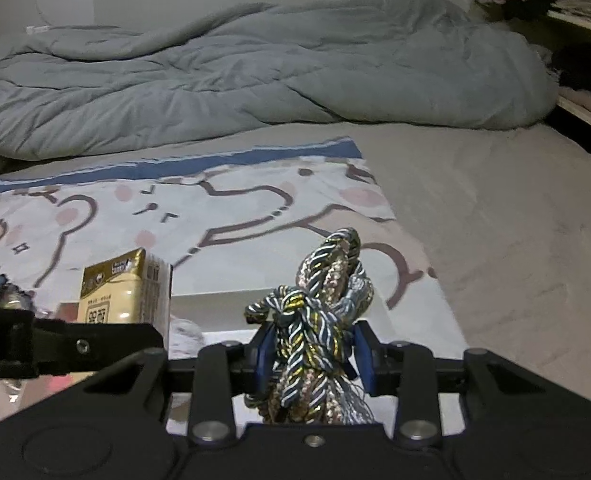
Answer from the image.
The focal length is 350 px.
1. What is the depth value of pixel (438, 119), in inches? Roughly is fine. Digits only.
30
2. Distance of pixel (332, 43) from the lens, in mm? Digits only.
872
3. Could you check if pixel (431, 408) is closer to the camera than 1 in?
No
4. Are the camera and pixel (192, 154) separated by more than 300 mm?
Yes
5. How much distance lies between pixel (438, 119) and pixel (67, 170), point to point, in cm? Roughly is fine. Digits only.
85
